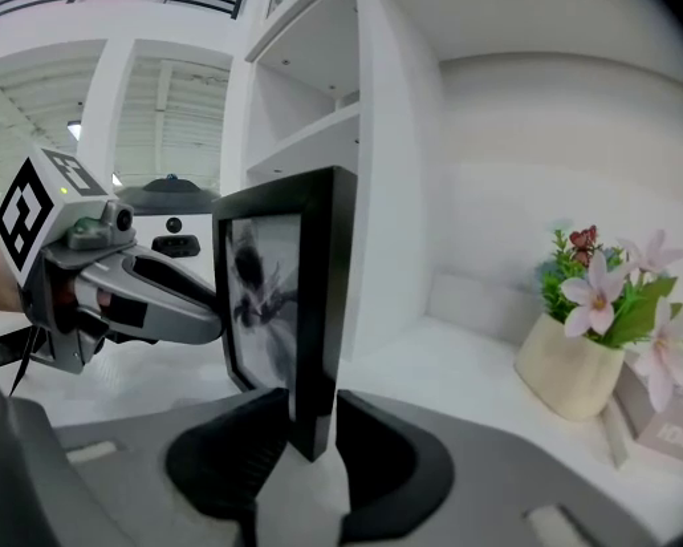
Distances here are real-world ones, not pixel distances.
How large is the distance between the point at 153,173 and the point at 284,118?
5.01 meters

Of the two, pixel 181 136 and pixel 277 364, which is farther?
pixel 181 136

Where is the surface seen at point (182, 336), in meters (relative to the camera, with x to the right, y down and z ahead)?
(-0.103, 0.040, 0.102)

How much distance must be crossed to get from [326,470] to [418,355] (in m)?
0.18

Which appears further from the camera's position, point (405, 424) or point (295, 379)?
point (295, 379)

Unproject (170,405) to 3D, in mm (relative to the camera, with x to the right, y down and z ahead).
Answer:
(-136, 106, 106)

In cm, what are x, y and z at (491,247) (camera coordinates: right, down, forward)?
(25.2, -4.7, 30.5)

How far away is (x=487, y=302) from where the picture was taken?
0.995ft

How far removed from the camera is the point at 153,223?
477mm

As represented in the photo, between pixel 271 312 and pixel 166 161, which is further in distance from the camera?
pixel 166 161

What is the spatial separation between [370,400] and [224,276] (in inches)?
4.78

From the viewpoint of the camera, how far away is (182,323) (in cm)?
10.1

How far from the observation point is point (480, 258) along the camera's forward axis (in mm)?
317

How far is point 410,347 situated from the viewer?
248 mm

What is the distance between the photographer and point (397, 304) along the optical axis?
0.833 ft

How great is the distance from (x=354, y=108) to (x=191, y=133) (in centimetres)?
392.4

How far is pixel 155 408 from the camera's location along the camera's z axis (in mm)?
98

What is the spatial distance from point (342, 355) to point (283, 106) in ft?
1.58

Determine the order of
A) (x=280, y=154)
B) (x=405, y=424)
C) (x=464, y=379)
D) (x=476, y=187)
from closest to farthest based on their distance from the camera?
(x=405, y=424)
(x=464, y=379)
(x=280, y=154)
(x=476, y=187)

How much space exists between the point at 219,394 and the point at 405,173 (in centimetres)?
28.7

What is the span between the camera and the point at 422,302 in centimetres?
33.7

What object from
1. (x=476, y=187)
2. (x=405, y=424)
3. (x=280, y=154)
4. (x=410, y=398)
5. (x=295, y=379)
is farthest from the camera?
(x=476, y=187)

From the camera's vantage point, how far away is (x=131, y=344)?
0.16 meters
